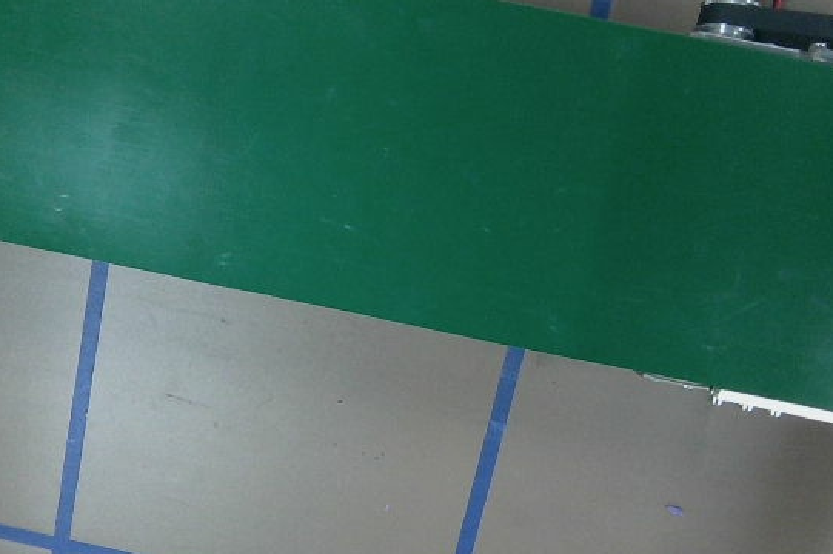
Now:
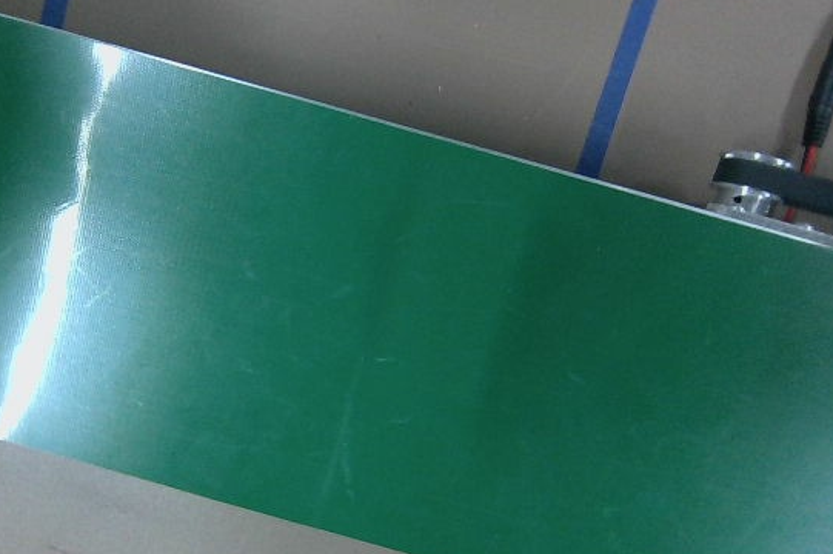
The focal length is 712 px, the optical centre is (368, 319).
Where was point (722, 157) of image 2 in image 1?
[703, 4]
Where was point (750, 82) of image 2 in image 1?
out of view
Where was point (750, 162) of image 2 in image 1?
[725, 4]
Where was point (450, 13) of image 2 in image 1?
out of view
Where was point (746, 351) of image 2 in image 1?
[730, 138]
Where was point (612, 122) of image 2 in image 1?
out of view
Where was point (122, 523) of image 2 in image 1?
[226, 366]
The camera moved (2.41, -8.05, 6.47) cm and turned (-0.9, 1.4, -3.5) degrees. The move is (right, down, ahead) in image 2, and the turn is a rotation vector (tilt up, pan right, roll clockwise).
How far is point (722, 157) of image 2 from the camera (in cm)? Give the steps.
Same point in image 1: (703, 4)
Lens distortion: small
Without the rotation = (703, 4) rotated by (0.9, -1.4, 3.5) degrees = (703, 15)
Shift in y = 15 − 157 = -142 px
Pixels from centre = 15 − 319 = -304 px
Depth = (focal length × move down − pixels from centre × move ahead) ÷ shift = (712 × (-8.05) − (-304) × 6.47) ÷ (-142) = (-5731.6 − (-1966.88)) ÷ (-142) = -3764.72 ÷ (-142) = 26.5 cm
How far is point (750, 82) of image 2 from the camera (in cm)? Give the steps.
Same point in image 1: out of view, so can't triangulate
Depth by eye ≈ 27.6 cm
